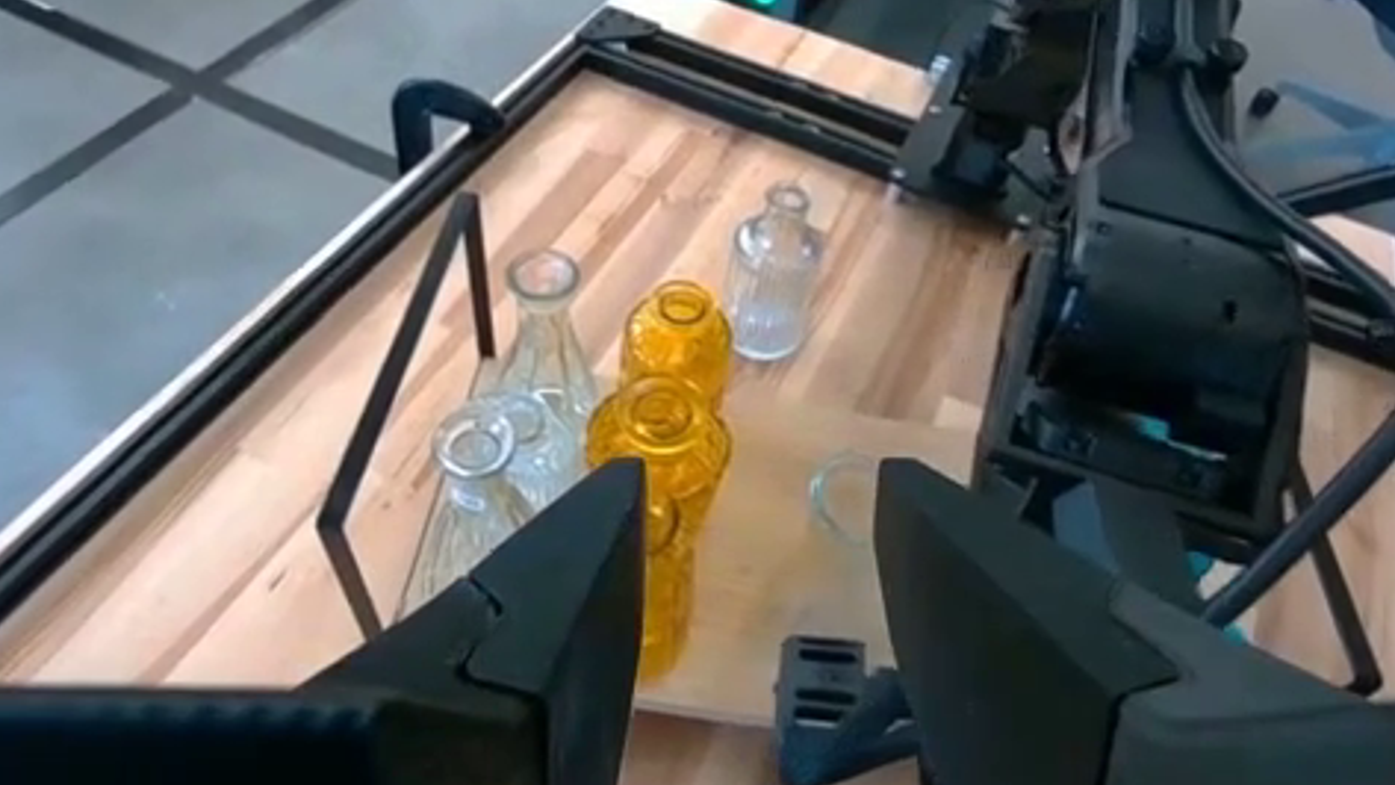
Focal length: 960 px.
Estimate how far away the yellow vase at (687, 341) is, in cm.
52.8
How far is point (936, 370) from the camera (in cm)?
69.5
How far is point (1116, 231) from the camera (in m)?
0.30
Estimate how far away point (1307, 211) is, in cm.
71.7
